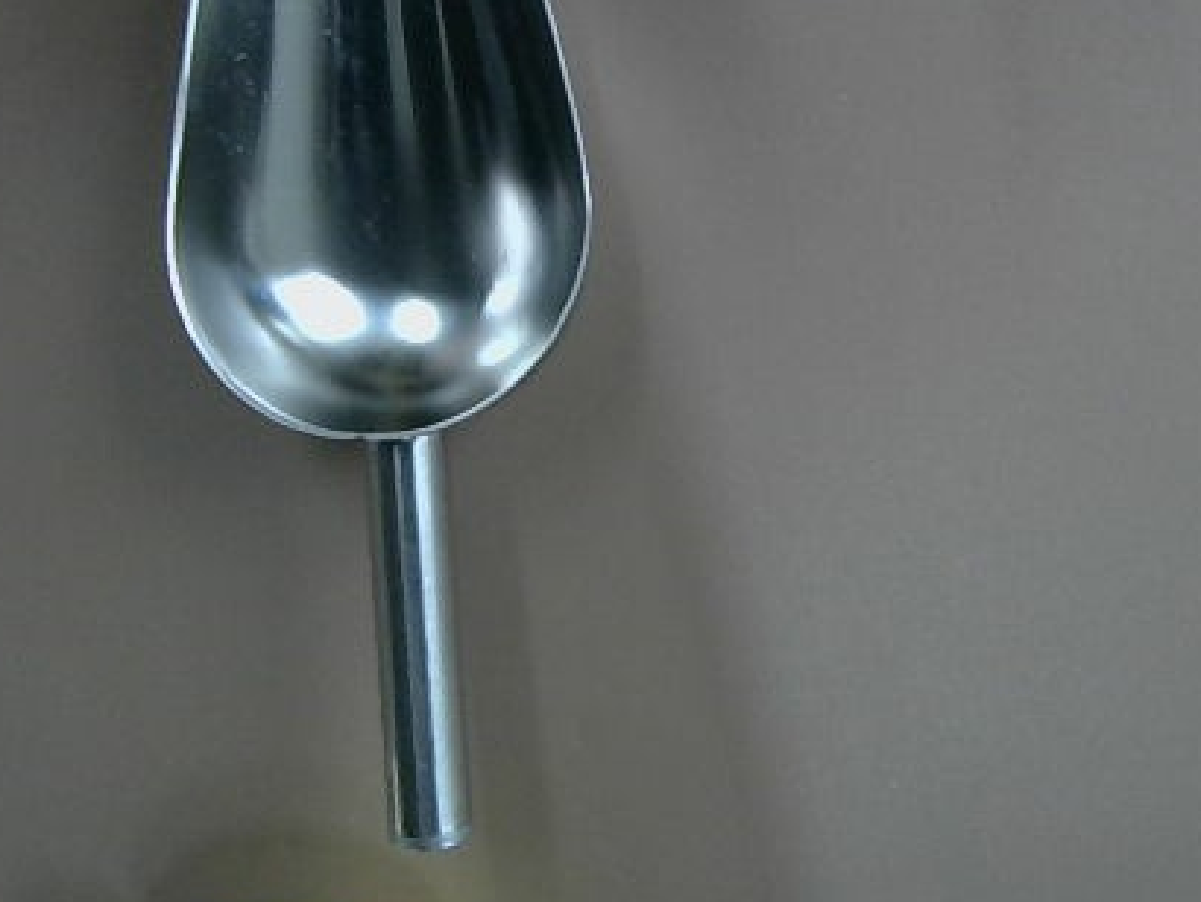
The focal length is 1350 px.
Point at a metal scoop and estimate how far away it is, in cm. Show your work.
Location: (379, 188)
Edge pixels: (188, 329), (558, 329)
Apparent size = 558 - 188 = 370 px
Physical size: about 8.3 cm
Depth = focal length * physical size / apparent size = 1350 * 8.3 / 370 = 30.3 cm
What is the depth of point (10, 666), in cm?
37.1
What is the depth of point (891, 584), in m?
0.35
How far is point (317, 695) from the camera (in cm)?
36.5
